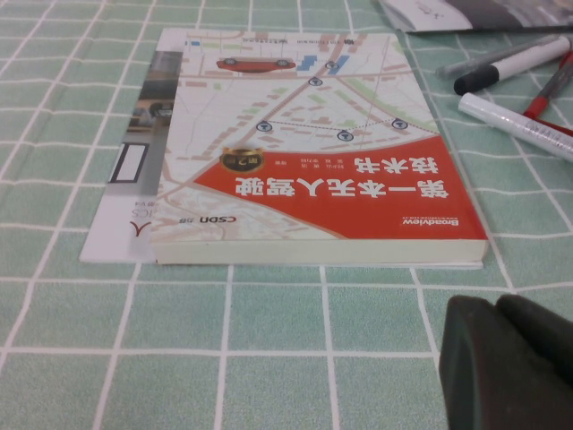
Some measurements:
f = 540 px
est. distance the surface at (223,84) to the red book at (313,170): 0.130m
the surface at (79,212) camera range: 0.331m
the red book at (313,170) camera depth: 0.332m
